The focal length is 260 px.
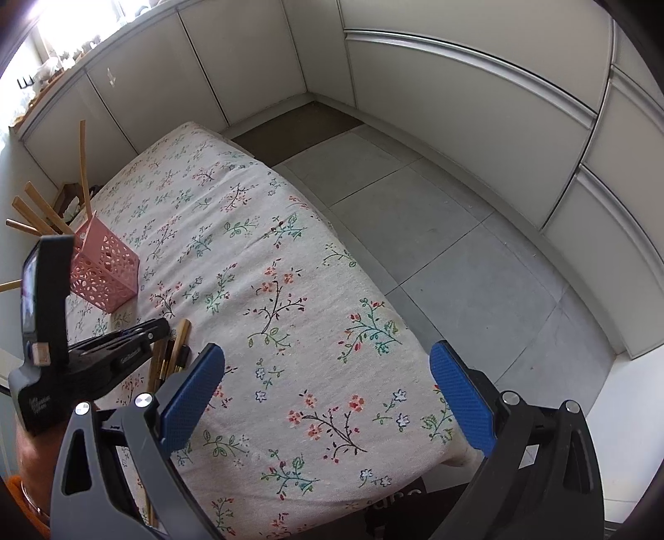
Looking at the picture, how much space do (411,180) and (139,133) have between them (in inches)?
41.21

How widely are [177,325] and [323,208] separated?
54.4 centimetres

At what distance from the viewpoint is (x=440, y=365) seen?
0.321 feet

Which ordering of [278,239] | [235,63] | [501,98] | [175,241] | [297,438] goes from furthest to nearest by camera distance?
[235,63], [501,98], [175,241], [278,239], [297,438]

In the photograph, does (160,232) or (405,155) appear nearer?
(160,232)

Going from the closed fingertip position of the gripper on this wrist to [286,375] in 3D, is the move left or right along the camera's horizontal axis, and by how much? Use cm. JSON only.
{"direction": "left", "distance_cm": 3.1}

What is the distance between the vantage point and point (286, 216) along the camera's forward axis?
25.7 cm

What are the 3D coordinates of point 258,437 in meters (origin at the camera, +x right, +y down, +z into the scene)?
(-0.052, 0.121, 0.159)

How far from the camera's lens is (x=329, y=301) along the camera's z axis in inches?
7.97

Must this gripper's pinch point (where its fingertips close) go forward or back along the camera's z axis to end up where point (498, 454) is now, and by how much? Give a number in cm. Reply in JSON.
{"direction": "back", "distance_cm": 8.8}

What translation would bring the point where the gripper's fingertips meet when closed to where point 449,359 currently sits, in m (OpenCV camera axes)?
(0.048, -0.003, -0.038)

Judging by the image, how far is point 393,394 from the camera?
158 millimetres

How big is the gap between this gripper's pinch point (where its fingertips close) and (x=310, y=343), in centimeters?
6.3

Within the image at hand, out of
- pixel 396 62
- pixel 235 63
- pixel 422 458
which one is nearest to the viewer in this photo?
pixel 422 458

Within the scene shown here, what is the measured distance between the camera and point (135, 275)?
268 millimetres

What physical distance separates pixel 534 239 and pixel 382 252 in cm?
40.6

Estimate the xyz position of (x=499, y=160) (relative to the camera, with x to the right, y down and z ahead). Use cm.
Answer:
(39.2, -26.0, 44.1)

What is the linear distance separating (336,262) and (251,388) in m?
0.126

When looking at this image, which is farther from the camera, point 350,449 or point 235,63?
point 235,63

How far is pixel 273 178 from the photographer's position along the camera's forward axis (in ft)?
0.983

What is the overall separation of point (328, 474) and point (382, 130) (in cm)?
96.4

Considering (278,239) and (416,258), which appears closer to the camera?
(278,239)

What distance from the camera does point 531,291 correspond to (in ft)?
1.523

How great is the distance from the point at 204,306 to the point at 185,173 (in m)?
0.285

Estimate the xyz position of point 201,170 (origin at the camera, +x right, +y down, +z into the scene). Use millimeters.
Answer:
(-207, -172, 360)

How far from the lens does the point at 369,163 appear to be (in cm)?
75.6

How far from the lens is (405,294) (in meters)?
0.531
